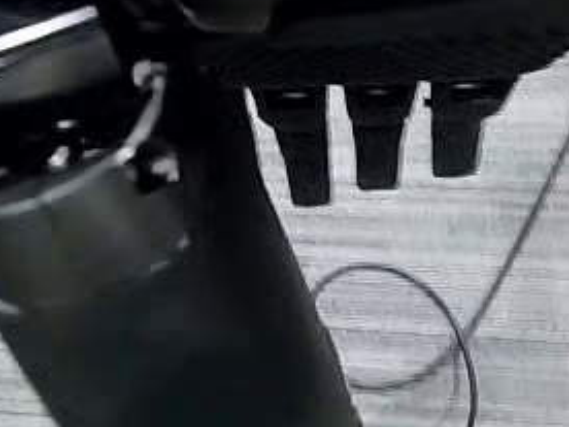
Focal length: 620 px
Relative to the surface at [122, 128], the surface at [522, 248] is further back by 0.595 metres.
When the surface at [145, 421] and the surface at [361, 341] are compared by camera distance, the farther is the surface at [361, 341].
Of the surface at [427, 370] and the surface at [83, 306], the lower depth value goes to the surface at [83, 306].
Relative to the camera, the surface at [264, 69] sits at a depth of 0.066 metres.
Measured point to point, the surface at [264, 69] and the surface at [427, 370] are 0.627 metres apart.
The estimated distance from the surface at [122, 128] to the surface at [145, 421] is 0.037 metres.
